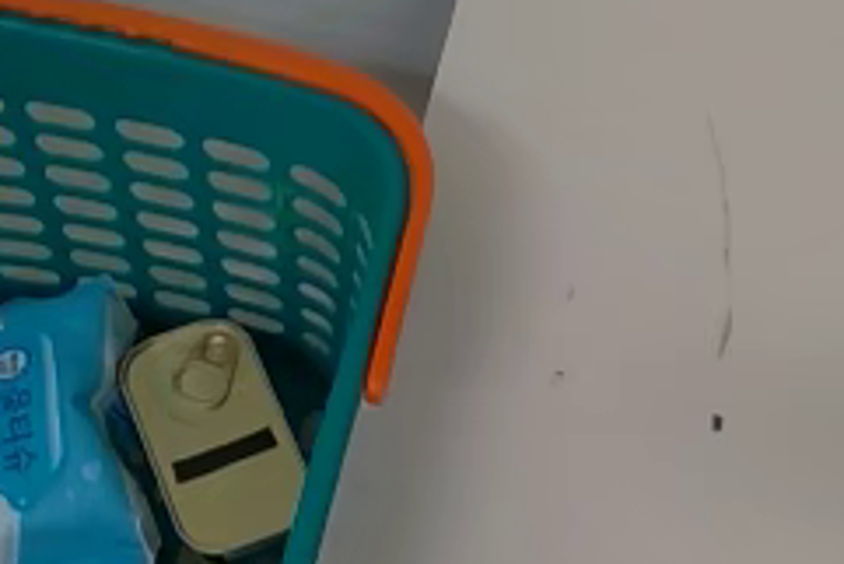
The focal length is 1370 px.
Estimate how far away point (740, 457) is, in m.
0.483
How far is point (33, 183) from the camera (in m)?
0.548
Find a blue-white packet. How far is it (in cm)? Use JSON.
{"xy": [40, 446], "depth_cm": 53.9}
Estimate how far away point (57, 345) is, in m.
0.560
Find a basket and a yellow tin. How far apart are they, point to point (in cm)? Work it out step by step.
Basket: pixel (362, 131), depth ≈ 46.7 cm
Yellow tin: pixel (211, 436), depth ≈ 56.0 cm
Offset across the image ≈ 12.9 cm
Depth offset = 56.0 - 46.7 = 9.3 cm
Total distance = sqrt(offset across the image^2 + depth offset^2) = sqrt(12.9^2 + 9.3^2) = 15.9 cm
